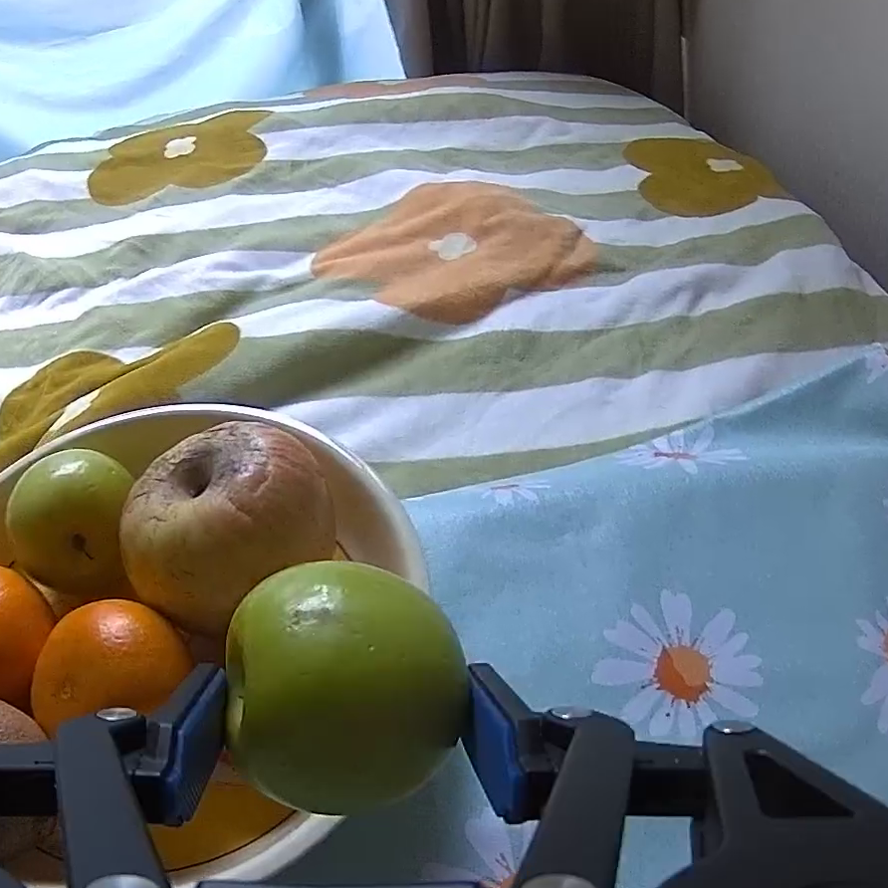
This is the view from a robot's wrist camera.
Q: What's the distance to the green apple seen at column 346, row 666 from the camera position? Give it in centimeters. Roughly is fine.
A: 12 centimeters.
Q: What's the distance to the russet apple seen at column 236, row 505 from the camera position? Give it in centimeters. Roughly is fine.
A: 22 centimeters.
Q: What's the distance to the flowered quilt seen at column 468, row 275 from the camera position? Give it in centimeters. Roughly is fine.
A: 70 centimeters.
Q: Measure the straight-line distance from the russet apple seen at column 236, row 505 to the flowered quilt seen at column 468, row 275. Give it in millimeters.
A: 552 millimeters.
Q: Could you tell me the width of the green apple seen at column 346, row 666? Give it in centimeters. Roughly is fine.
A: 4 centimeters.
